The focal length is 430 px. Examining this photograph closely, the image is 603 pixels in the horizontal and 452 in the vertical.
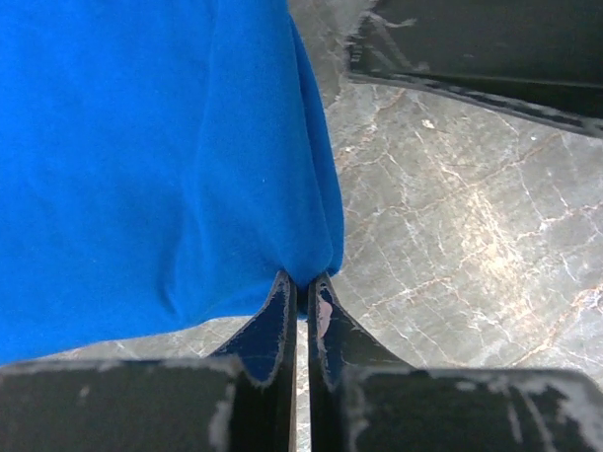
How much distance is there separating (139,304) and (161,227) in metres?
0.04

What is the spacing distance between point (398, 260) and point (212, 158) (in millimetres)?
95

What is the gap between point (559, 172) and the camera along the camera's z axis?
0.598 ft

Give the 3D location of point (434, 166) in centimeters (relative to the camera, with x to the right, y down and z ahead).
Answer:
(5.9, -2.6, 18.8)

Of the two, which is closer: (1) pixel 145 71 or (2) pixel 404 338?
(1) pixel 145 71

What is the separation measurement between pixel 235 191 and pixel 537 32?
0.12m

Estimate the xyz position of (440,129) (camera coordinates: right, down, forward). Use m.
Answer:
(0.061, -0.042, 0.185)

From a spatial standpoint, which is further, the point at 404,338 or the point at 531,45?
the point at 404,338

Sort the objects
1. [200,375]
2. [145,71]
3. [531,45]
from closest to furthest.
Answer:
[200,375]
[531,45]
[145,71]

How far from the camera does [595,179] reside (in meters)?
0.18

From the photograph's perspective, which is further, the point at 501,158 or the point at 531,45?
the point at 501,158

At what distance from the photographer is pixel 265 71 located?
16.0cm

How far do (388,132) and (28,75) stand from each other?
0.16m

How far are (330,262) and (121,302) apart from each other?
0.338 ft

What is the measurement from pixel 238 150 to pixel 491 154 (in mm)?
109

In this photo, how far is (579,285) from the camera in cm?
19.1

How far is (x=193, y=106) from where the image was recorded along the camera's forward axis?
0.598 ft

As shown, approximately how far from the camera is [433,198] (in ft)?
0.63

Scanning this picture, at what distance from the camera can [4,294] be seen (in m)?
0.20

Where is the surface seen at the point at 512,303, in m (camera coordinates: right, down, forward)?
(0.099, 0.036, 0.196)

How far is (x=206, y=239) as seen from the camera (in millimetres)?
184

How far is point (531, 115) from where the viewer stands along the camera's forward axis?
8.7 cm

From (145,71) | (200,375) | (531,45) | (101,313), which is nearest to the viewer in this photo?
(200,375)
